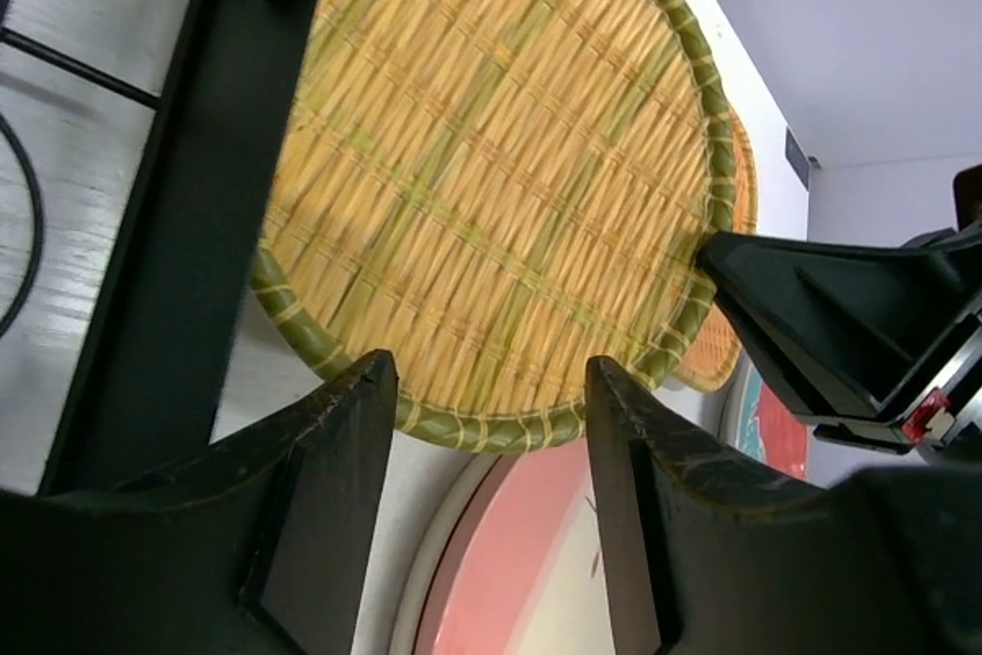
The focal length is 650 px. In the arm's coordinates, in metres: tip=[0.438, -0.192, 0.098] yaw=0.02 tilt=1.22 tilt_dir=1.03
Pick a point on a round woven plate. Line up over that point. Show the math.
Round woven plate: pixel (503, 184)
Going straight down, the gripper lands at: (276, 356)
Gap right in the picture: about 0.049 m
Gap up in the picture: about 0.055 m
Picture right, in the arm's axes = (cos(yaw), sin(yaw)) = (cos(0.02), sin(0.02)) = (1.000, 0.020)
Picture up, in the arm's axes = (-sin(yaw), cos(yaw)) = (-0.020, 1.000)
Move = gap right * picture right + gap up * picture up = 0.049 * (1.000, 0.020) + 0.055 * (-0.020, 1.000) = (0.048, 0.056) m
New position = tip + move = (0.438, -0.192) + (0.048, 0.056) = (0.486, -0.136) m
Length of the move = sqrt(0.048^2 + 0.056^2) = 0.074 m
Lined up before the move (within 0.02 m)? 0.074 >= 0.02, so no
